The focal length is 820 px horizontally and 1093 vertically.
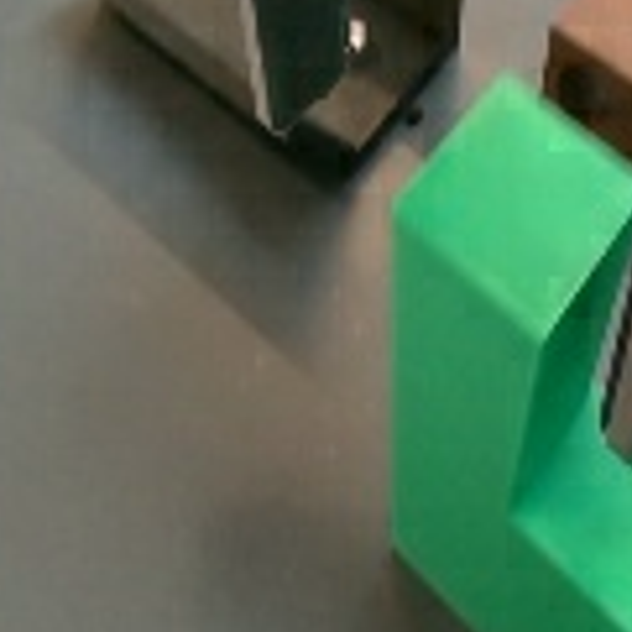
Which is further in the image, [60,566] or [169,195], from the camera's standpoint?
[169,195]

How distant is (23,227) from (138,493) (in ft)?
0.278

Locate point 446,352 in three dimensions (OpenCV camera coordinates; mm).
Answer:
(23, 5, 140)

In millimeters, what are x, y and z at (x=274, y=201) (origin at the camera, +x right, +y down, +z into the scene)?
(-13, -27, 266)

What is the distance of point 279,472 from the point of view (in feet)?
0.729

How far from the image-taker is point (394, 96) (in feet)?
0.899

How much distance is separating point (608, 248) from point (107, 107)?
207mm

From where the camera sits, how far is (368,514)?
0.703ft

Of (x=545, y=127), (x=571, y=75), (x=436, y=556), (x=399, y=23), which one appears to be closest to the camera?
(x=545, y=127)

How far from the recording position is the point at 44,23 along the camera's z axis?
0.312 meters

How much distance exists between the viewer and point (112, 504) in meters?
0.223

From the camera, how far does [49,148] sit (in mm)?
283

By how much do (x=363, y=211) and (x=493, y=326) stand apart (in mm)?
139

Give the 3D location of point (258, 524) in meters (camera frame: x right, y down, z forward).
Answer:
(-0.015, 0.042, 0.216)

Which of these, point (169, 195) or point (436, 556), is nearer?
point (436, 556)

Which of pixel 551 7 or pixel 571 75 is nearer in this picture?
pixel 571 75

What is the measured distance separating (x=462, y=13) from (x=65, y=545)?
192mm

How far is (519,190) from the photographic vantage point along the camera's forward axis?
5.09 inches

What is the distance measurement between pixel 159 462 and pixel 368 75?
0.121m

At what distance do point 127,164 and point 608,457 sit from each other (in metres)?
0.179

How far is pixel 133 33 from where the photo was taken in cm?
30.6

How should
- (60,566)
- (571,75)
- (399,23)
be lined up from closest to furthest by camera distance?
(60,566), (571,75), (399,23)

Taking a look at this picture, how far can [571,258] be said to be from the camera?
0.402 ft
